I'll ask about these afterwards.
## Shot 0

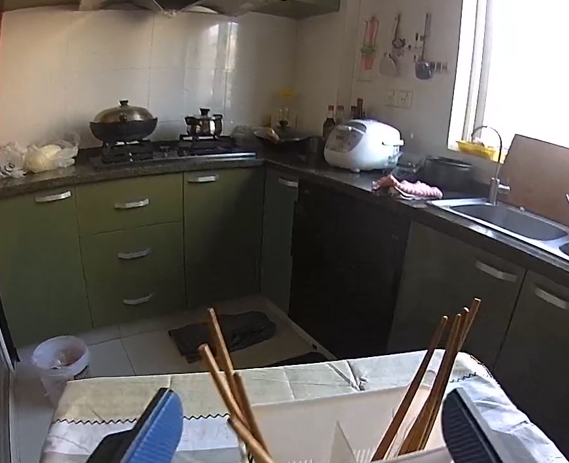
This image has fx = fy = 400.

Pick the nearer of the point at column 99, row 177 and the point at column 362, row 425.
the point at column 362, row 425
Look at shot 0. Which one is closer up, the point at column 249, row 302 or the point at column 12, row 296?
the point at column 12, row 296
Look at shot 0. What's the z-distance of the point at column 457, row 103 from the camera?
1.59m
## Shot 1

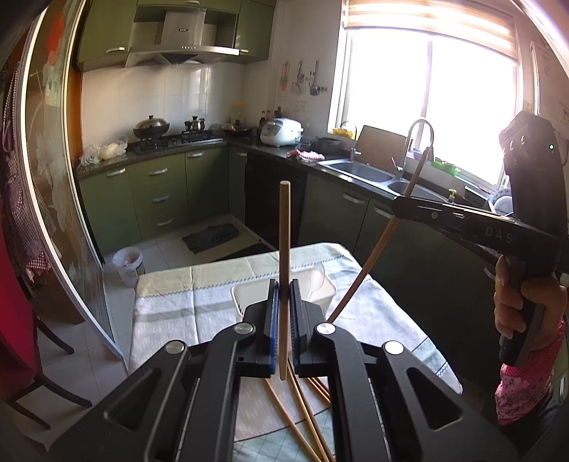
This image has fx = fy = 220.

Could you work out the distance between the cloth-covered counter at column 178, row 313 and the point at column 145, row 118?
1.92m
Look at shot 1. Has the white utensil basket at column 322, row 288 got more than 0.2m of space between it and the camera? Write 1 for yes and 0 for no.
1
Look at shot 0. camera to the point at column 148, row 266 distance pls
1.71m
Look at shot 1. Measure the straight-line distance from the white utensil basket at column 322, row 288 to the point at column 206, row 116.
2.21m
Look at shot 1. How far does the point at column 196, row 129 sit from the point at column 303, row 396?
1.99m
